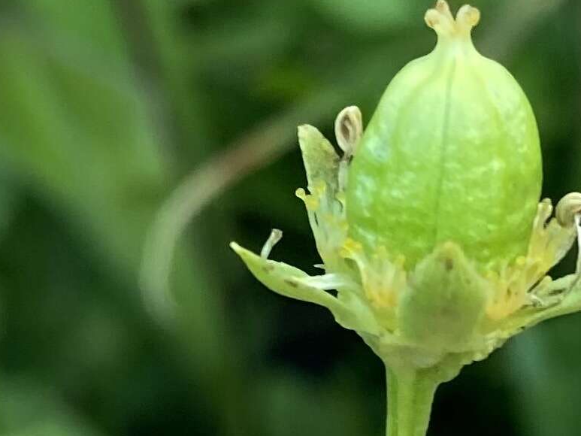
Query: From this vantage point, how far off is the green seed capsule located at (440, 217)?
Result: approximately 10.2 cm
